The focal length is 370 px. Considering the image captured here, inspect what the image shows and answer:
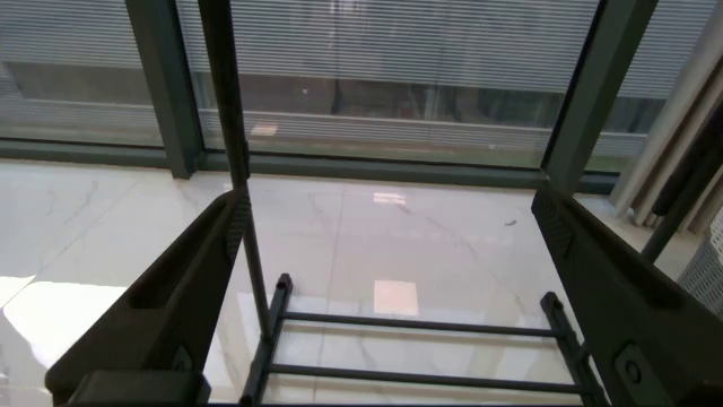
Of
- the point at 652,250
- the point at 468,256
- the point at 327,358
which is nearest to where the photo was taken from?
the point at 652,250

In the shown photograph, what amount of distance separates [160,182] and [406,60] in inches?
40.87

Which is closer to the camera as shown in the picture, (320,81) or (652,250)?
(652,250)

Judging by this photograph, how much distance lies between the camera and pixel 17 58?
1358 millimetres

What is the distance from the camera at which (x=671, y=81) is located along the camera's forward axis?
126.0cm

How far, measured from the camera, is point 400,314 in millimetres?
976

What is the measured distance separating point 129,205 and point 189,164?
0.265 m

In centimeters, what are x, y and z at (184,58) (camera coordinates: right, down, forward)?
(-62.8, -53.5, 133.0)

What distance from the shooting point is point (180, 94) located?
4.374 feet

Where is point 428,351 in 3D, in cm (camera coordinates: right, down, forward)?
(17.1, 35.1, 88.3)

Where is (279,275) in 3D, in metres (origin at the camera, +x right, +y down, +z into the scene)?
(-0.227, 0.204, 1.071)

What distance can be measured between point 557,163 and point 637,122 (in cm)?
30.7

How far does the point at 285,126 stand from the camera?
4.860 ft

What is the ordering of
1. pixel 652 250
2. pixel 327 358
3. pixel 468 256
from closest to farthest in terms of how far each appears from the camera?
pixel 652 250 → pixel 327 358 → pixel 468 256

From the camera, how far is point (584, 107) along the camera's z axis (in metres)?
1.290

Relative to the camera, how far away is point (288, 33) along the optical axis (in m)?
1.286

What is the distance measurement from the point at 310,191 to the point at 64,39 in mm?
1028

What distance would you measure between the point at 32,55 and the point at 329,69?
43.20 inches

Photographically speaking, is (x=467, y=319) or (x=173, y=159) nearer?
(x=467, y=319)

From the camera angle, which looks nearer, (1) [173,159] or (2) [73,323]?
(2) [73,323]

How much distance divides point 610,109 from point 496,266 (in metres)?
0.680

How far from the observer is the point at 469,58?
4.294ft

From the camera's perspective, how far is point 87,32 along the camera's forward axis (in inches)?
50.83
